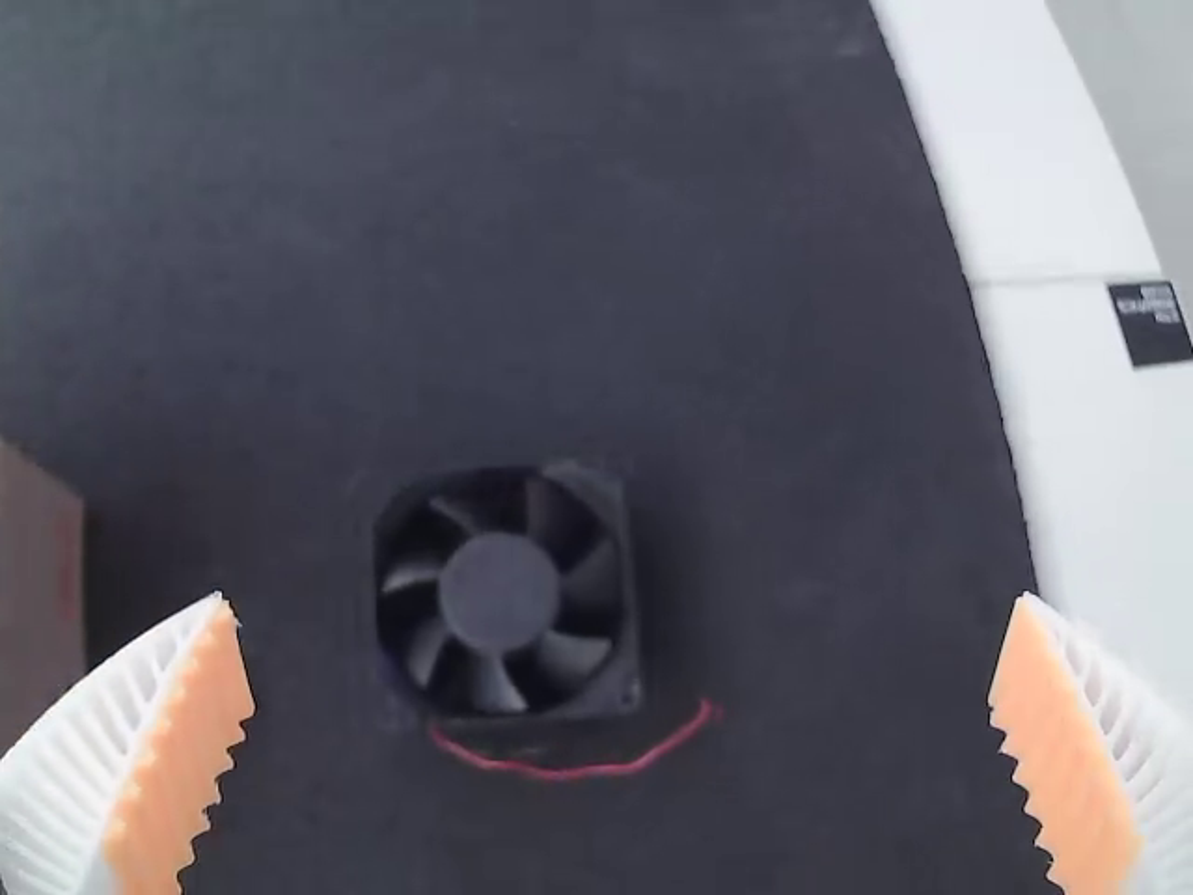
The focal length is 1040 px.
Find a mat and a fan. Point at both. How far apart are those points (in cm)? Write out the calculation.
Mat: at (562, 224), depth ≈ 44.1 cm
Fan: at (498, 593), depth ≈ 35.9 cm
Gap in the image plane ≈ 15.2 cm
Depth gap = 44.1 - 35.9 = 8.2 cm
Total distance = √(gap in the image plane² + depth gap²) = √(15.2² + 8.2²) = 17.3 cm
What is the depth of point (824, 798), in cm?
36.6
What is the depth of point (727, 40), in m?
0.481
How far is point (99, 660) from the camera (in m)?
0.371
